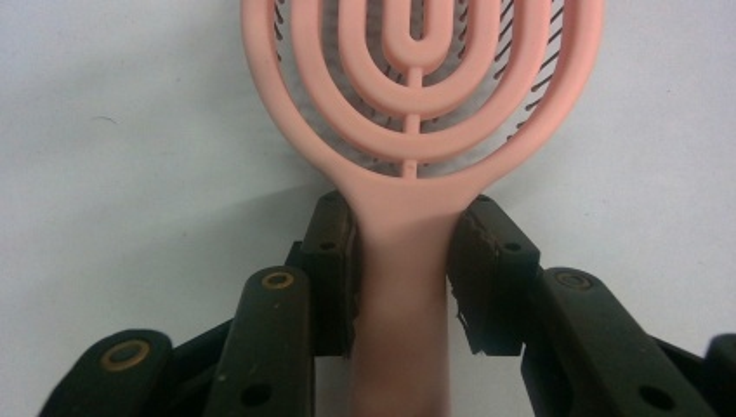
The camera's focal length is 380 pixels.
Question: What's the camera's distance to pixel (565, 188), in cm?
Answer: Its depth is about 10.9 cm.

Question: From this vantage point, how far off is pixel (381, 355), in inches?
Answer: The depth is 3.2 in.

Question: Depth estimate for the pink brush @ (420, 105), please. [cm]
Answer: Depth: 7.4 cm.

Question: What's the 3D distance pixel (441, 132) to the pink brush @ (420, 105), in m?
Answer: About 0.007 m.

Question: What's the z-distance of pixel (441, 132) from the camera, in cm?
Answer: Somewhere near 7.5 cm.

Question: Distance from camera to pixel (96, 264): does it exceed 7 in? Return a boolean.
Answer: false

